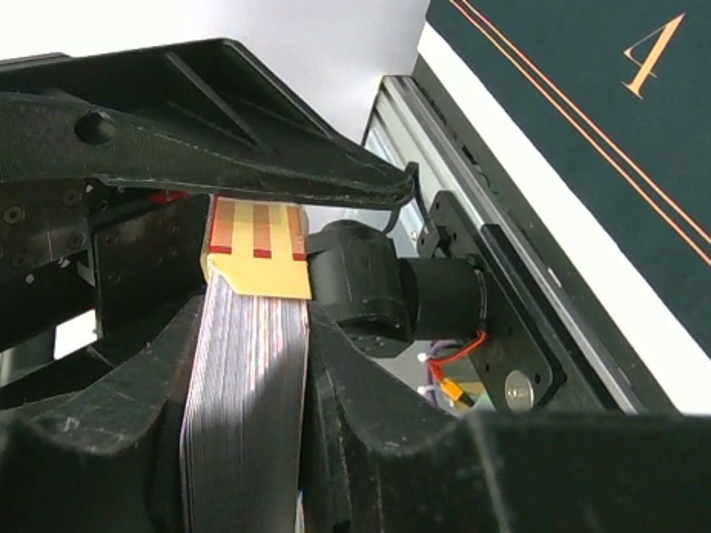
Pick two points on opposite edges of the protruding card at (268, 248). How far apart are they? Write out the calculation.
Actual span ≈ 2.2 cm
Edge pixels: (206, 243), (305, 252)
Span in the image = √((305 − 206)² + (252 − 243)²) = 99 px
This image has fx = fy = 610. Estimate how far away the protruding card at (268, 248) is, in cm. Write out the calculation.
Depth = focal length × actual span / span in the image = 610 × 2.2 / 99 = 13.6 cm
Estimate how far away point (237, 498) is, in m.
0.092
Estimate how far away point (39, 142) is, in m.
0.142
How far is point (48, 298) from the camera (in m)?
0.198
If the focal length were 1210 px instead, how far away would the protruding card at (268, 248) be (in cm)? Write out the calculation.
Depth = focal length × actual span / span in the image = 1210 × 2.2 / 99 = 26.9 cm
